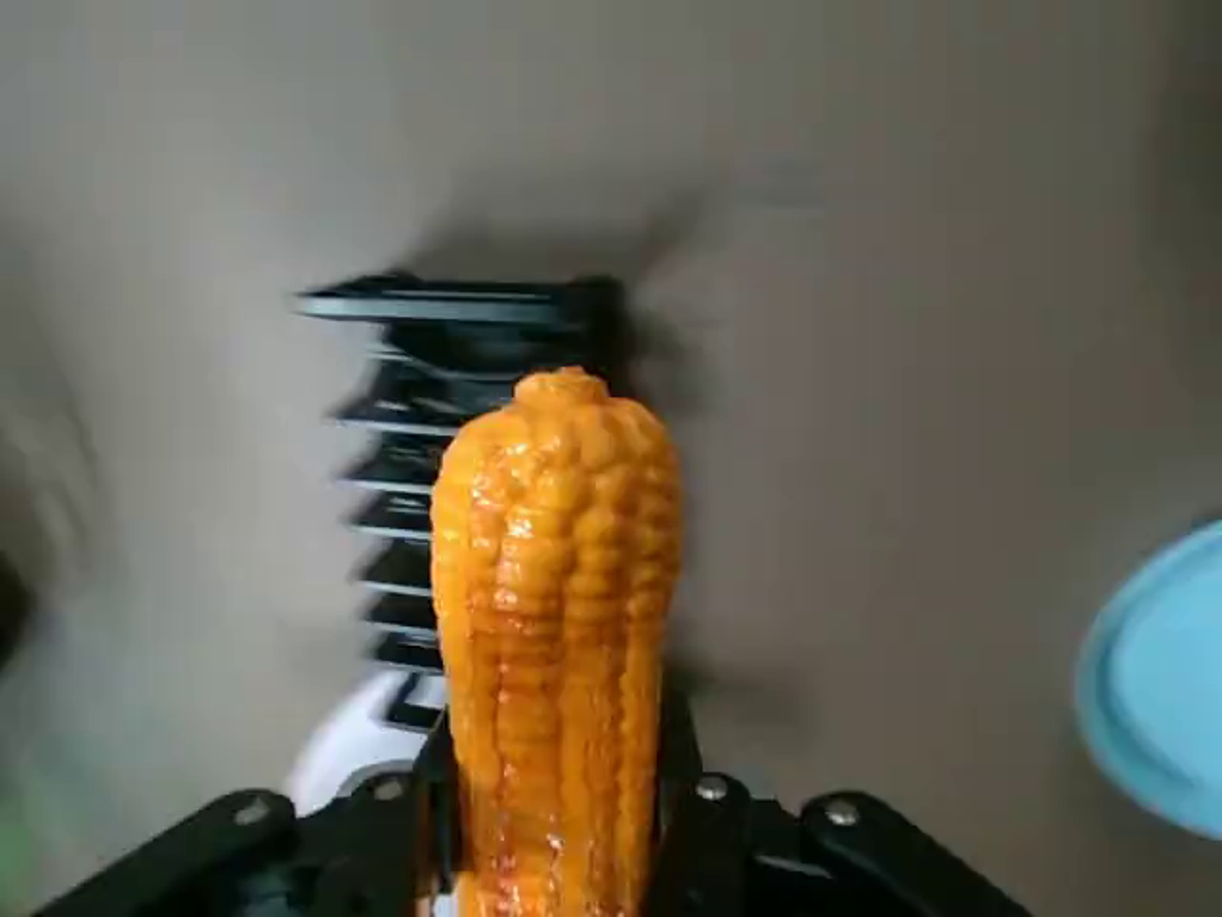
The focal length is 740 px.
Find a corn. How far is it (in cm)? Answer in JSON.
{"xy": [558, 486], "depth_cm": 11.0}
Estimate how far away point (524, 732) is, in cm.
11.6
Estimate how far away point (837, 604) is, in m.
0.386
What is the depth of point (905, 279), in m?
0.320
